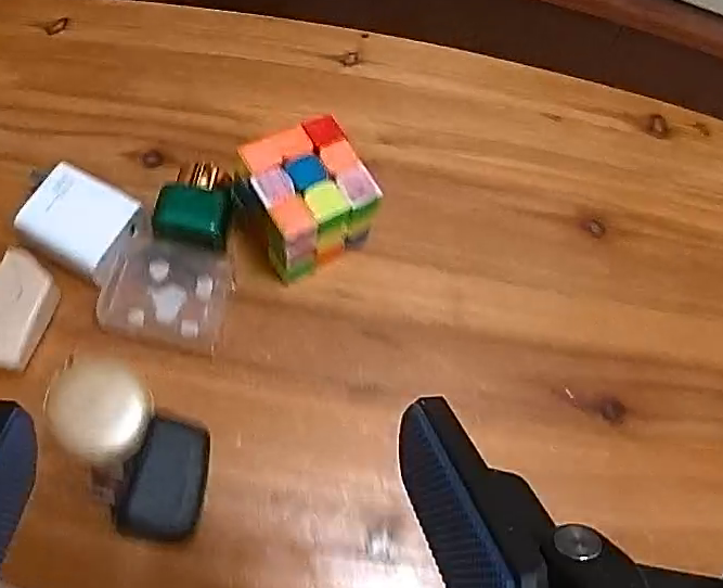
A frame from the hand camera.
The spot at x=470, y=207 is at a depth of 15 in.
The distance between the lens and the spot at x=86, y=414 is 11 in.
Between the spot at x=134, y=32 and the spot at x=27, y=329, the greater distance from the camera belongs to the spot at x=134, y=32.
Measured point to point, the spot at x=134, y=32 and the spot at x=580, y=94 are 12 in apart.
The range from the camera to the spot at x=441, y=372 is 13 in.
